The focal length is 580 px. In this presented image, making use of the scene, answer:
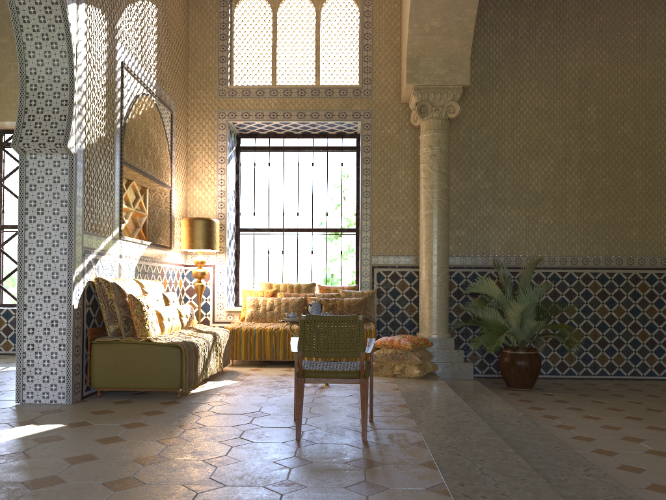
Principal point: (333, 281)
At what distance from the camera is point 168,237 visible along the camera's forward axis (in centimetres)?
1101

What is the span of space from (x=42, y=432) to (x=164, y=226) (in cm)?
575

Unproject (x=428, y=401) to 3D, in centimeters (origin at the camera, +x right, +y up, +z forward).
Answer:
(126, -156, 754)

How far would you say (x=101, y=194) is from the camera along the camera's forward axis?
7.97 m

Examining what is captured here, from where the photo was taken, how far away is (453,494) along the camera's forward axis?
4111 millimetres

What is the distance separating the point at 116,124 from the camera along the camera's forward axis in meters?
8.46

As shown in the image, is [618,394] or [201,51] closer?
[618,394]

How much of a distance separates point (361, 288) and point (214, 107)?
16.1 ft

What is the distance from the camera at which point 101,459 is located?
4.89 metres

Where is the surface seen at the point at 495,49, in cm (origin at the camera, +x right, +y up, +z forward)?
(338, 485, 1200)

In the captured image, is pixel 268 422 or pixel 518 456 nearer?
pixel 518 456

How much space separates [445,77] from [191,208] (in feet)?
18.9

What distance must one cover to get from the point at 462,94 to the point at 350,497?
29.4 ft

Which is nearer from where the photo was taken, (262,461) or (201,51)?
(262,461)

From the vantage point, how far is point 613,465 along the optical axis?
19.9ft

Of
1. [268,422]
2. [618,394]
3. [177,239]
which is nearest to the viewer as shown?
[268,422]

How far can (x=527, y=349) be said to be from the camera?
10.4 metres

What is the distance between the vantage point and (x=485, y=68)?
12009 millimetres

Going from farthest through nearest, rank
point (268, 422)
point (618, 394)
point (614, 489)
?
point (618, 394) > point (268, 422) > point (614, 489)

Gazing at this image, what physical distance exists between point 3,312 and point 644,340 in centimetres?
1344

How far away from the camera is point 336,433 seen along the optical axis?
19.1 ft

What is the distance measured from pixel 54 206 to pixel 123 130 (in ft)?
6.76

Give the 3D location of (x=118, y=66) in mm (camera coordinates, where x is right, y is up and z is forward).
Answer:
(-3181, 3195, 8522)
